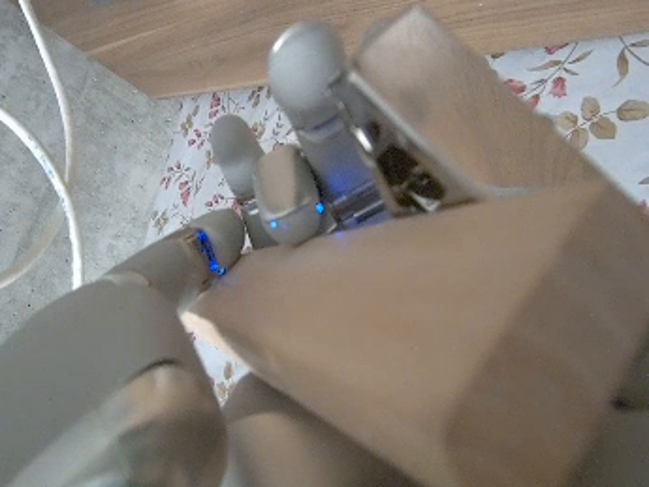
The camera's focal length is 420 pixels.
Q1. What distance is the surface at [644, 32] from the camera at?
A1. 42.6 centimetres

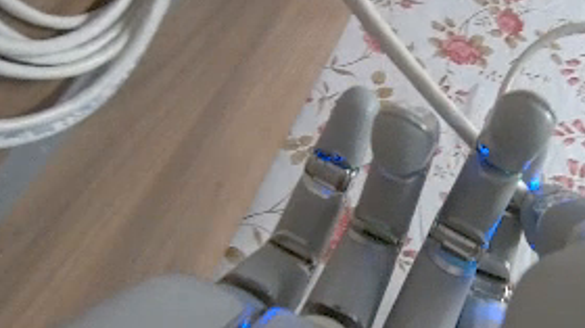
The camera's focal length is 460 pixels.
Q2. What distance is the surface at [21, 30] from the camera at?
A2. 22.9 centimetres

